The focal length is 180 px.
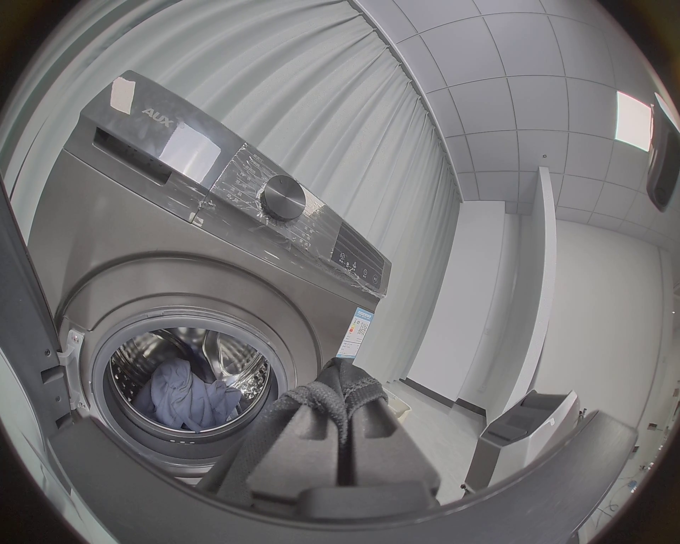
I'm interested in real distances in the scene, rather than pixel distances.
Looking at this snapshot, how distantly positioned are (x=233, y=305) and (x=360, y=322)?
249 mm

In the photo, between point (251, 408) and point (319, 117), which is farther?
point (319, 117)

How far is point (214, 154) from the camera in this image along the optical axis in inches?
6.28

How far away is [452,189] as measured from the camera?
2.318m

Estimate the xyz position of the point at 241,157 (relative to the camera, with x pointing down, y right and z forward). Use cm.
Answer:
(-13.7, -11.9, 18.3)

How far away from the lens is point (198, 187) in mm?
154

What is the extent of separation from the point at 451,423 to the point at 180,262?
7.239 ft

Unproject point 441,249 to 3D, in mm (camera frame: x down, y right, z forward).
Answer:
(-280, 1294, 2153)

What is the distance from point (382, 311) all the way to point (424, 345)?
4.045 feet

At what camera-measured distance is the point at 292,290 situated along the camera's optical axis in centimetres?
26.1

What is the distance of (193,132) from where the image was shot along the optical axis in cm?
13.9

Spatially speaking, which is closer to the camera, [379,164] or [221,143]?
[221,143]

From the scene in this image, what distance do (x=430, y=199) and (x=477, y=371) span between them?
216.8cm

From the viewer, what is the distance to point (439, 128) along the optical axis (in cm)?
167.1

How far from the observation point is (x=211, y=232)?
0.178 metres

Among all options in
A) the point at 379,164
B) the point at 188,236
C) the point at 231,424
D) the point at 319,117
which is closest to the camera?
the point at 188,236

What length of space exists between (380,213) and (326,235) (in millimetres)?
1029

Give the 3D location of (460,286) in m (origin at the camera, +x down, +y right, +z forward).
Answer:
(0.206, 1.617, 2.195)

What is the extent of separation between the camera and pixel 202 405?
12.20 inches

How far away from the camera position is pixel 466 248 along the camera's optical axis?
7.654ft

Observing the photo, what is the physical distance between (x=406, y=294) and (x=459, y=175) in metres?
2.109

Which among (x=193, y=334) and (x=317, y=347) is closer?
(x=317, y=347)

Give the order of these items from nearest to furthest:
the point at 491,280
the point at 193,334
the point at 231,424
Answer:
the point at 231,424 → the point at 193,334 → the point at 491,280
